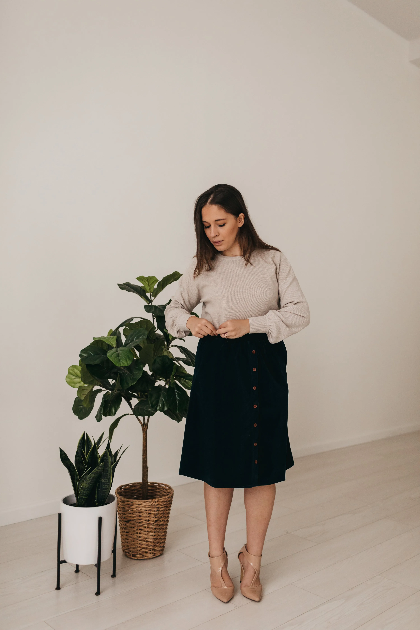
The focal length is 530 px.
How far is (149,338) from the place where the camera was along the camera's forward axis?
2021mm

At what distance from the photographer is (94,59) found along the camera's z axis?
8.32 ft

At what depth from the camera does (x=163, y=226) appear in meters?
2.84

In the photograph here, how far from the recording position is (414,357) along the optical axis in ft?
14.9

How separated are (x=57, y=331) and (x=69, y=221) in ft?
1.70

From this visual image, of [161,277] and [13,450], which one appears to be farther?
[161,277]

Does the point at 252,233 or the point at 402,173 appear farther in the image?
the point at 402,173

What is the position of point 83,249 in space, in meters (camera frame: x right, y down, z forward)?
(-0.60, -0.31, 2.52)

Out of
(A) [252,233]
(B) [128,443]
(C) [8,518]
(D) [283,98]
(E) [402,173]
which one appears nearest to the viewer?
(A) [252,233]

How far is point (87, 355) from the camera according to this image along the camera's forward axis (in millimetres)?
1812

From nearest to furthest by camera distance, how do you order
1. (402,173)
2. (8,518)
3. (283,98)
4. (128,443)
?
(8,518) < (128,443) < (283,98) < (402,173)

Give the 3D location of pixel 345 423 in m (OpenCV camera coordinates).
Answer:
(1.00, 0.80, 3.90)

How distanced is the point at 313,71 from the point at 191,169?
1376 mm

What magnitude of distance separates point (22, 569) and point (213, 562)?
28.1 inches

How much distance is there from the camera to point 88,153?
2531 millimetres

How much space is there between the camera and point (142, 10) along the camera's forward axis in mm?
2713

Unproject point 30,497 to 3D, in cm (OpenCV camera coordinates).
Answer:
(-80, 82, 236)

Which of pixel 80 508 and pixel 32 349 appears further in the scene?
pixel 32 349

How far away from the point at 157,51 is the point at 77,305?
4.63 feet

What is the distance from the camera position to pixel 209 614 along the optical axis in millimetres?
1589

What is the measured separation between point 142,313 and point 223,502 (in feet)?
4.23

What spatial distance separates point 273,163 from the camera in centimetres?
342

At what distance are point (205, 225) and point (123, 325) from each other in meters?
0.52
